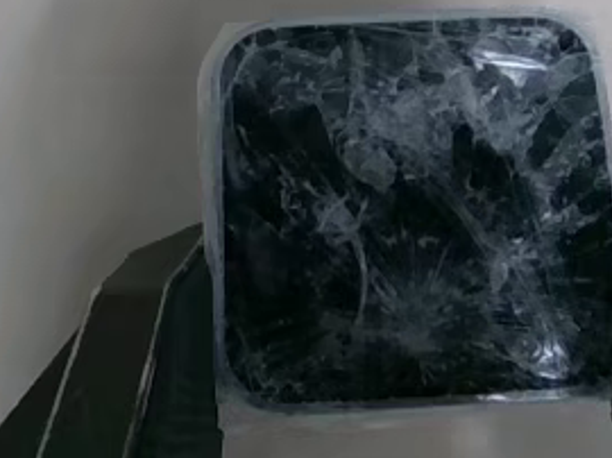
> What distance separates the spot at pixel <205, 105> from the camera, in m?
0.092
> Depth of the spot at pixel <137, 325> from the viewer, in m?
0.075
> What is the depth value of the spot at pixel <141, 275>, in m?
0.084
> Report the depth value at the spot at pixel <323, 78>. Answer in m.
0.090
